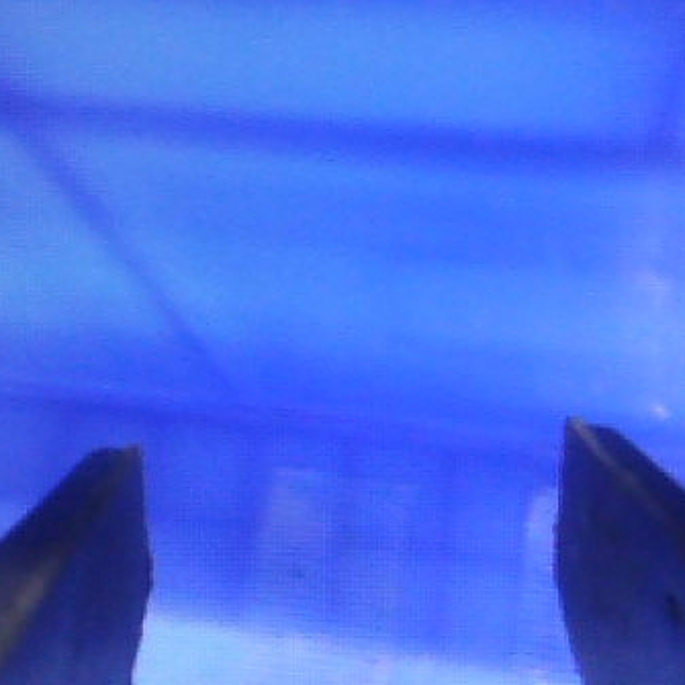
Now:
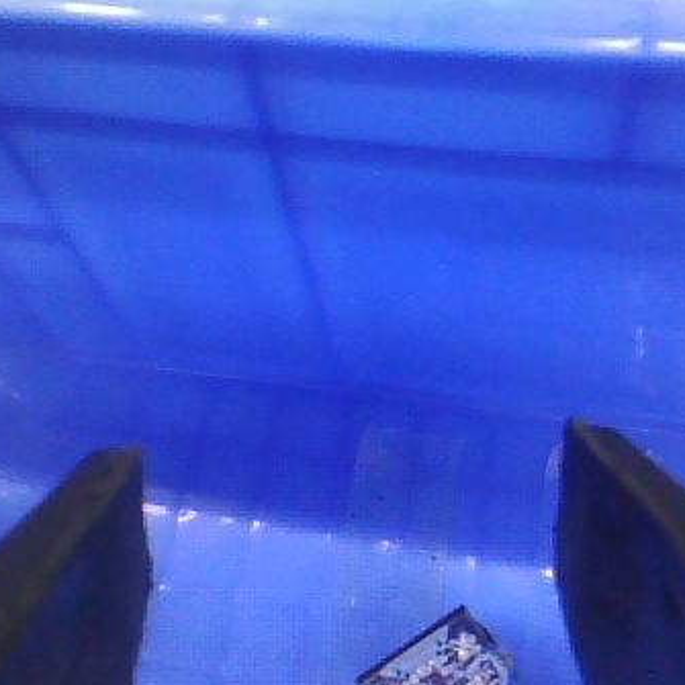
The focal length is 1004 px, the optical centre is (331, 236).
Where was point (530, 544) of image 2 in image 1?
[506, 639]
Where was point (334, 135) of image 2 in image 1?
[127, 98]
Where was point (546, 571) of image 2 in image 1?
[530, 679]
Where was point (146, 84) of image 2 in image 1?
out of view
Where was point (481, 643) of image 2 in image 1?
out of view
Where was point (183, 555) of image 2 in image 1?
hidden
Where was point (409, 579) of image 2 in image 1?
out of view
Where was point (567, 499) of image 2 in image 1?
on the gripper
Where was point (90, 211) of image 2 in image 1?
out of view
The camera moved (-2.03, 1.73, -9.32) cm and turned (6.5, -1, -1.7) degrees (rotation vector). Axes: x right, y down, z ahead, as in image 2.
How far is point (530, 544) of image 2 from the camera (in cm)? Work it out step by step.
Same point in image 1: (506, 639)
Lens distortion: small
Without the rotation = (506, 639) rotated by (-6.5, 1, 1.7) degrees = (520, 785)
Shift in y = 785 - 544 = 241 px
Pixels from centre = 785 - 236 = 549 px
Depth = (focal length * move down - pixels from centre * move ahead) / shift = (1004 * 1.73 - 549 * (-9.32)) / 241 = (1736.92 - (-5116.68)) / 241 = 6853.6 / 241 = 28.4 cm
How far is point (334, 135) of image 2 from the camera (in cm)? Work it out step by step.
Same point in image 1: (127, 98)
Lens distortion: small
Without the rotation = (127, 98) rotated by (-6.5, 1, 1.7) degrees = (149, 207)
Shift in x = 149 - 334 = -185 px
Pixels from centre = 149 - 331 = -182 px
Depth = (focal length * move right - pixels from centre * move ahead) / shift = (1004 * (-2.03) - (-182) * (-9.32)) / (-185) = (-2038.12 - 1696.24) / (-185) = -3734.36 / (-185) = 20.2 cm
